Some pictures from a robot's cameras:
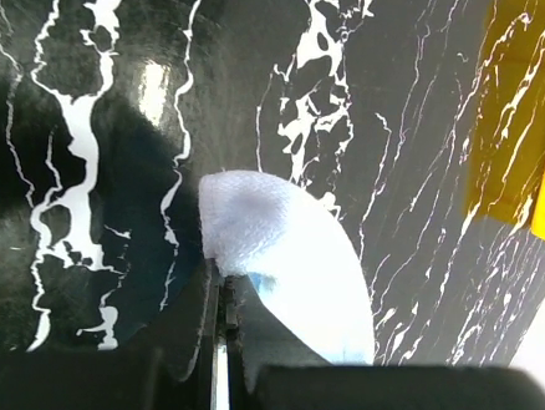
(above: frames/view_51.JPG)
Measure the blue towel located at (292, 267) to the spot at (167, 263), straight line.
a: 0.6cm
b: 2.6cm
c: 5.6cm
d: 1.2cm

c

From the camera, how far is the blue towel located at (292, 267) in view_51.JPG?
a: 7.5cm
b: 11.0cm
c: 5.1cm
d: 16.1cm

d

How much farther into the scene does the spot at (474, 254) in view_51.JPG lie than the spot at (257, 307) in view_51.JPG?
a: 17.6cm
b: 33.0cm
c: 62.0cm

b

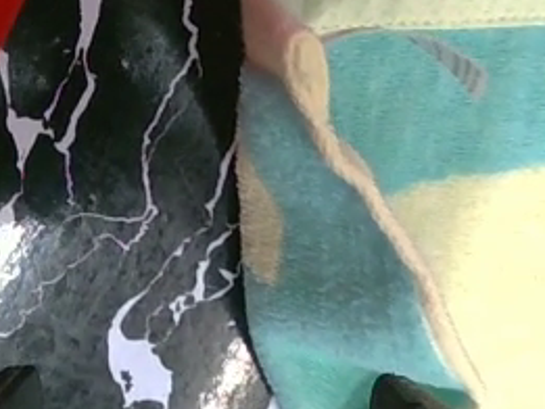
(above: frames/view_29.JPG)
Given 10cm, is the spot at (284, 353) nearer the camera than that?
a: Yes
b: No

b

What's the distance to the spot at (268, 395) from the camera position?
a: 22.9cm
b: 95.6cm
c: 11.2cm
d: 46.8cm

a

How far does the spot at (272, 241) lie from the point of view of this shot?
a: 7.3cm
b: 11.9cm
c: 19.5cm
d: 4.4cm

c

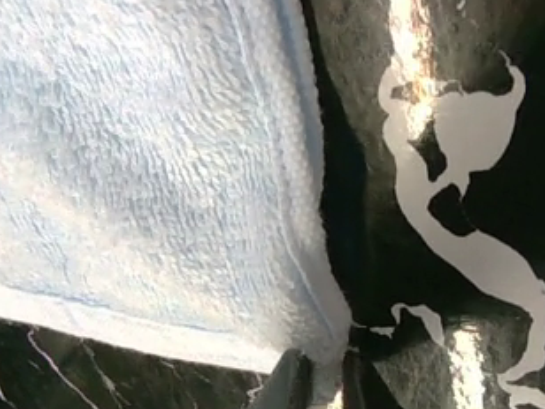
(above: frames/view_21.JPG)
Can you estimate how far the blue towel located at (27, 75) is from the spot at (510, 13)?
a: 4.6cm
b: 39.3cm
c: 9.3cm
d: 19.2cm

c

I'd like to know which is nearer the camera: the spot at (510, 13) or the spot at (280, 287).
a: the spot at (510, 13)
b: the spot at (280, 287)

a

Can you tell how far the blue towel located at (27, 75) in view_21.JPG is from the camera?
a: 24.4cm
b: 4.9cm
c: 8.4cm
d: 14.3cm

d

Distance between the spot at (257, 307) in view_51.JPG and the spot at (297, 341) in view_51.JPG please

1.9cm.

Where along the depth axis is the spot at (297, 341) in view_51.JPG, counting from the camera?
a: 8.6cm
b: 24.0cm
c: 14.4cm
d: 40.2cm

a

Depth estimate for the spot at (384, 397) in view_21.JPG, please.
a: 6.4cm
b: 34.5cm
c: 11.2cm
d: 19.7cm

c

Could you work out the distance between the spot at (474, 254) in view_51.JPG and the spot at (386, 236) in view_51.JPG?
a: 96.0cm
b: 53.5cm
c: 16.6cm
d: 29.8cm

c

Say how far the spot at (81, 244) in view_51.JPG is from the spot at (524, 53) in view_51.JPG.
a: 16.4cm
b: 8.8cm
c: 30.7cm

c

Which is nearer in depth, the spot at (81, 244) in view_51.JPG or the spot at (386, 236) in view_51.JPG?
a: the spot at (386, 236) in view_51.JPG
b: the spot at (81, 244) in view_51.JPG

b

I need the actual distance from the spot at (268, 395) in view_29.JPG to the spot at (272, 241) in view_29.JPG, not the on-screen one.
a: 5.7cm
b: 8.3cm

a

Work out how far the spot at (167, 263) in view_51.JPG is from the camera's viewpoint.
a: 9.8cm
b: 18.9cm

b

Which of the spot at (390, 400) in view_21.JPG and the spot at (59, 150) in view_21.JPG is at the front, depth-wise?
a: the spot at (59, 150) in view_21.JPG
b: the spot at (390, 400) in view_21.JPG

b

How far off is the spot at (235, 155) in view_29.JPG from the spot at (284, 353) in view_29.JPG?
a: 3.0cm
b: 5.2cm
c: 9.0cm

b

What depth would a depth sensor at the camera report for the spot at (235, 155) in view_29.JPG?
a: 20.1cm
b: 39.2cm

a

